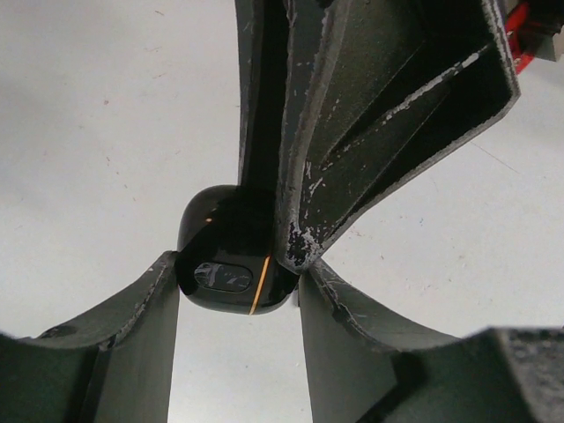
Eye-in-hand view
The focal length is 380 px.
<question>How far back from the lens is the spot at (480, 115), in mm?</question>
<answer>109 mm</answer>
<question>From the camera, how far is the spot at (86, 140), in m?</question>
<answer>0.343 m</answer>
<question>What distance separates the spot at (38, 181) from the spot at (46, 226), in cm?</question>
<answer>4.3 cm</answer>
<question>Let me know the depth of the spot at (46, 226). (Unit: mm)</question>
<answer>329 mm</answer>
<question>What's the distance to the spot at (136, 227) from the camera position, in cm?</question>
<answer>33.3 cm</answer>
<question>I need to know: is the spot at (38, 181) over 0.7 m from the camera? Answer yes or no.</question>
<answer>no</answer>
